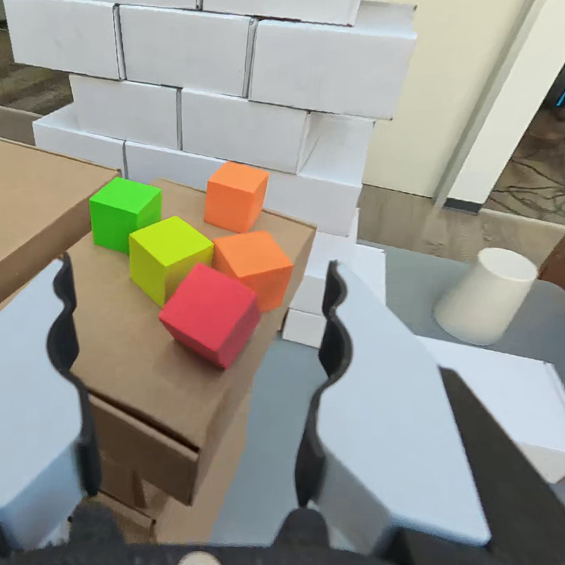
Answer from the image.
What's the camera's distance to point <25, 559> (mm)?
I'd estimate 45 millimetres.

Depth order question: does point <541, 465> come after point <528, 230> going away from the camera?
no

How far away does point <59, 52> sit from the point where this was shot (mm)?
Its depth is about 323 millimetres.

Give me the depth of point <498, 274>. Measure in mm.
About 514 millimetres from the camera.

